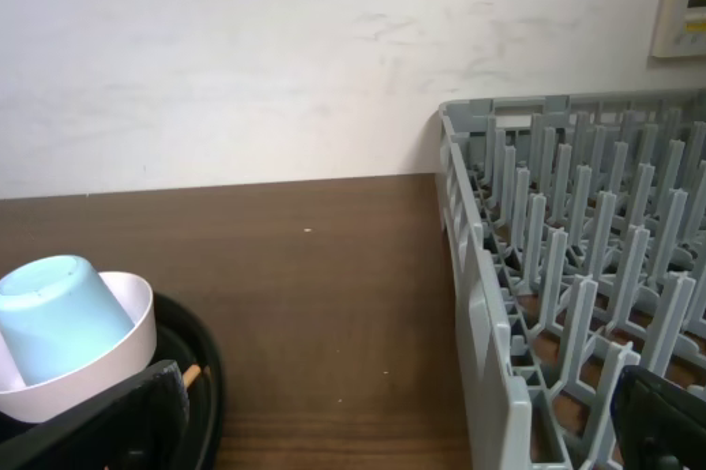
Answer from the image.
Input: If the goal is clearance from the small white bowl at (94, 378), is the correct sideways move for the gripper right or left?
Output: Right
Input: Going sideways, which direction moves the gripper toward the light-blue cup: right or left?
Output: Left
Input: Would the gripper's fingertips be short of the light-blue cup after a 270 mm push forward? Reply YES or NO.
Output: NO
